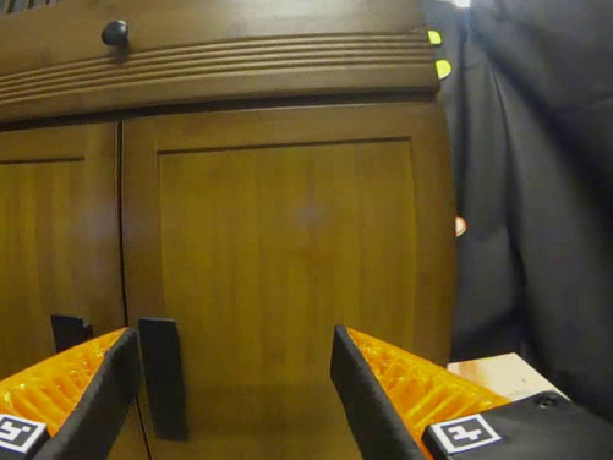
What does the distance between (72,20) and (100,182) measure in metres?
0.198

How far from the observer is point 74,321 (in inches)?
11.64

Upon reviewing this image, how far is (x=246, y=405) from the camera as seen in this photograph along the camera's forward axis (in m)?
0.327

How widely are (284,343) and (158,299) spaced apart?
11.4 cm

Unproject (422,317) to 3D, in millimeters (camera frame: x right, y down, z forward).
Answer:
(101, 87, 322)

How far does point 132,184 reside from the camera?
0.993 ft

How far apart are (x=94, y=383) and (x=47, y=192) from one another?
0.268 metres

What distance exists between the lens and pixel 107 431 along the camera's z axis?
0.348ft

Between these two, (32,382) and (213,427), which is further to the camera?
(213,427)

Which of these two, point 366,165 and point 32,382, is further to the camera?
point 366,165

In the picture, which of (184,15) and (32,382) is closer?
(32,382)

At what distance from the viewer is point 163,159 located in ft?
0.993

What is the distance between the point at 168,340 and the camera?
0.307 metres

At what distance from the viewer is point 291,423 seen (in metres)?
0.331

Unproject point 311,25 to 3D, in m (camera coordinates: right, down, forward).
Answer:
(0.011, -0.202, 0.302)

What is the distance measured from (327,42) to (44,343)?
1.372ft

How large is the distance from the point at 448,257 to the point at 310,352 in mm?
145

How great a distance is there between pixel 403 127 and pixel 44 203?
32.8 cm

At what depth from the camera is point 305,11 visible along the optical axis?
301 mm

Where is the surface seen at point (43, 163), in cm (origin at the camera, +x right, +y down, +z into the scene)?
(-23.9, -6.2, 29.5)

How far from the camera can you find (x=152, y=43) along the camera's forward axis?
292 millimetres
